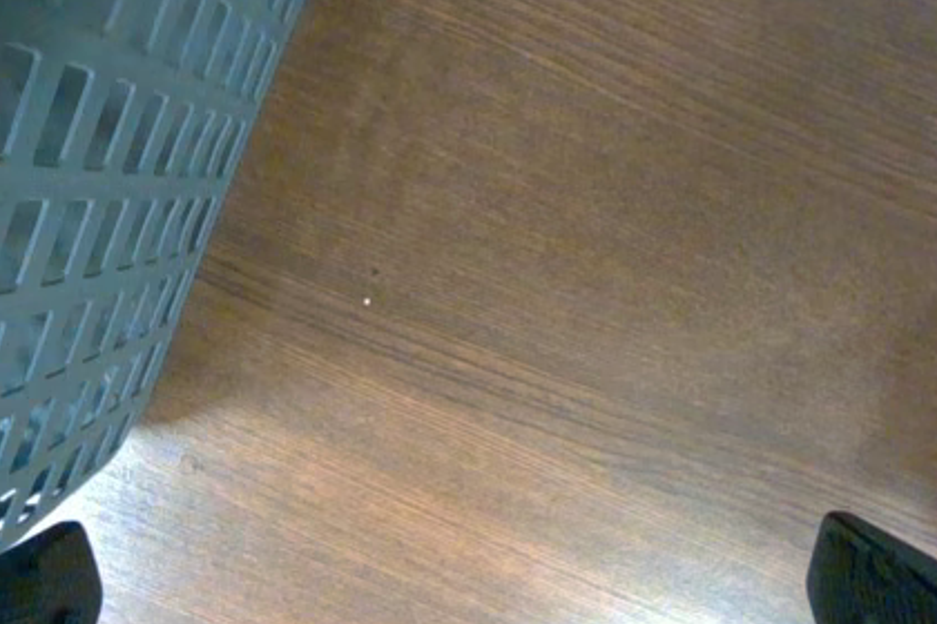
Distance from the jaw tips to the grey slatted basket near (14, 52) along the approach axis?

Approximately 9.2 cm.

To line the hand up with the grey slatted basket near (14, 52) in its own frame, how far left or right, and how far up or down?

It's 9.5 cm to the left and 5.3 cm up in the gripper's frame.

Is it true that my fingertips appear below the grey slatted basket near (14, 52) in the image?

Yes.

